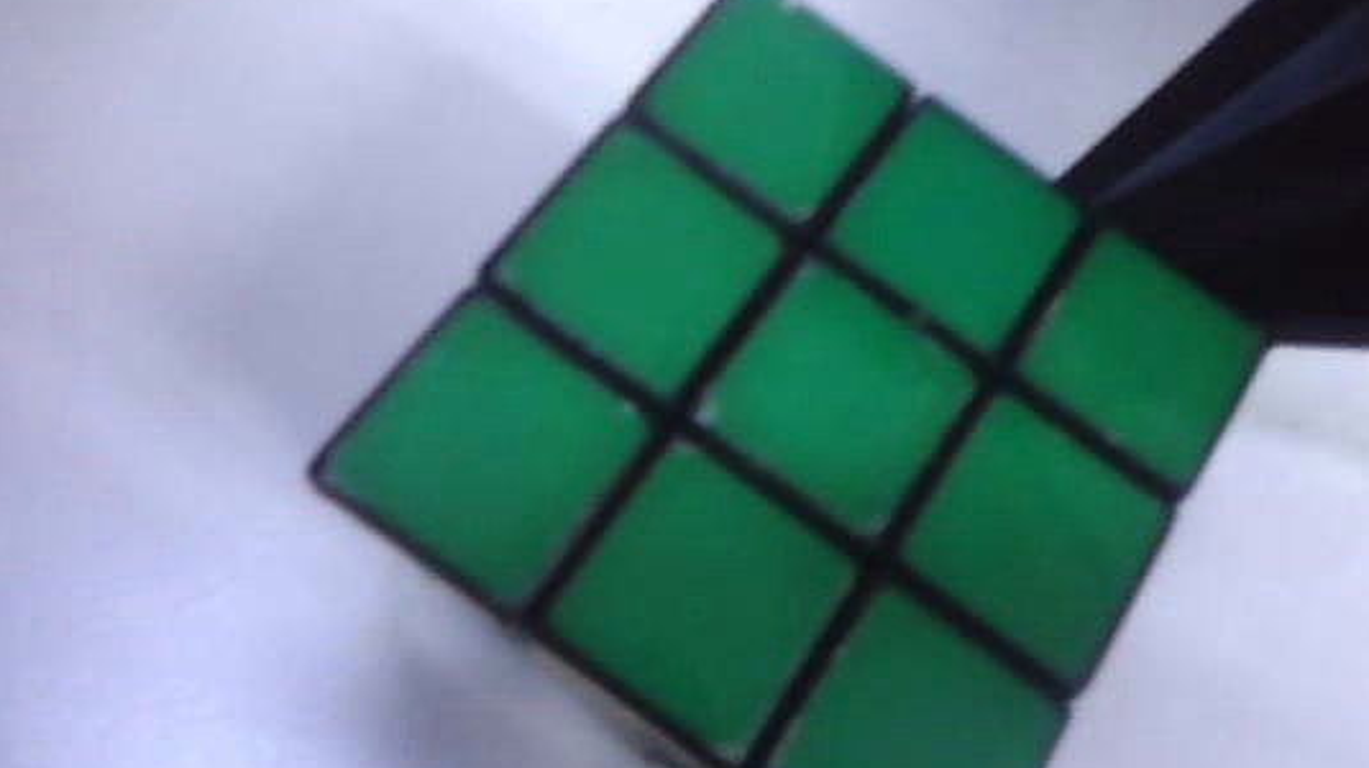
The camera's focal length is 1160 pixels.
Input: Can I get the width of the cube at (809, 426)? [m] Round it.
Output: 0.05 meters
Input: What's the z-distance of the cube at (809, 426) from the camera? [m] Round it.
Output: 0.08 meters
